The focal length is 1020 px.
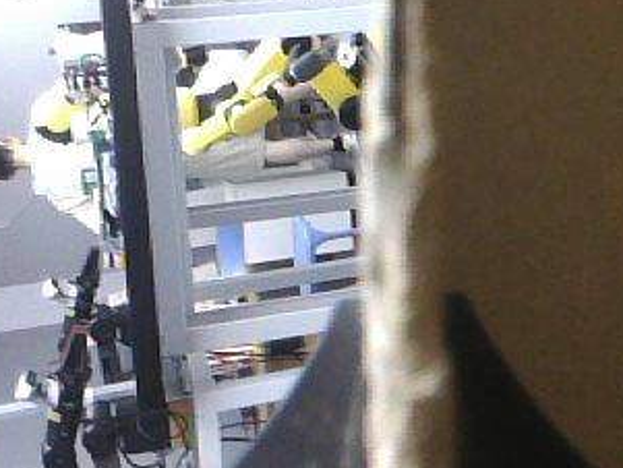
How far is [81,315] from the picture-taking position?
2362mm

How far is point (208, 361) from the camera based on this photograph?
201.3cm

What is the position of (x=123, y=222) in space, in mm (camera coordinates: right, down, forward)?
(-333, -23, 1865)

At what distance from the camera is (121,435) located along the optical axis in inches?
78.73

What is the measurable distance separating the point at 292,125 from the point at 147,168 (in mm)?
1676

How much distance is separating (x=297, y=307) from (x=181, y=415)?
293 mm

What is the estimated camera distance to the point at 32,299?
5355mm

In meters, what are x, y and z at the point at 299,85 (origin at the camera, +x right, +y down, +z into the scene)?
(-0.044, -0.500, 3.444)

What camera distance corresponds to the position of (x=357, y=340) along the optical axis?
10.5 cm

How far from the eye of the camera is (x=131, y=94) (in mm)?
1786

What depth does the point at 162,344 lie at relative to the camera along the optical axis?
6.420 feet

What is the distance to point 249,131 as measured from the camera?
3.456 meters

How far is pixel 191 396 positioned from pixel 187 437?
0.094 m

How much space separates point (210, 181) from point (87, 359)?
1460mm

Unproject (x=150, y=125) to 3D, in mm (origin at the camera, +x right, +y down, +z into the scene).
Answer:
(-289, -196, 1854)

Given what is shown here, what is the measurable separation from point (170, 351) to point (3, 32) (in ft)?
11.354

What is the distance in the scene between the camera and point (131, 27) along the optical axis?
1.763 meters

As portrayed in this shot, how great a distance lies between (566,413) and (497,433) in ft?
0.167
